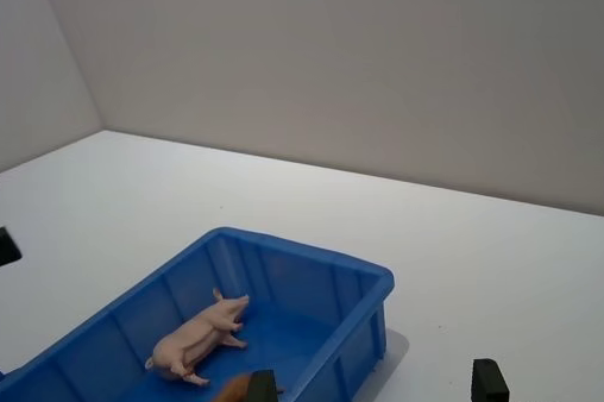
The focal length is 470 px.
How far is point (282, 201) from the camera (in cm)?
58.2
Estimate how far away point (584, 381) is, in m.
0.325
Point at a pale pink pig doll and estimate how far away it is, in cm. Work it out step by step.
Location: (192, 341)
Endpoints: (167, 377), (249, 298)
Size in pixels = √((249 − 167)² + (377 − 298)²) = 114 px
Physical size ≈ 9.1 cm
Depth = focal length × physical size / size in pixels = 470 × 9.1 / 114 = 37.5 cm
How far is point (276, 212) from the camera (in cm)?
56.2
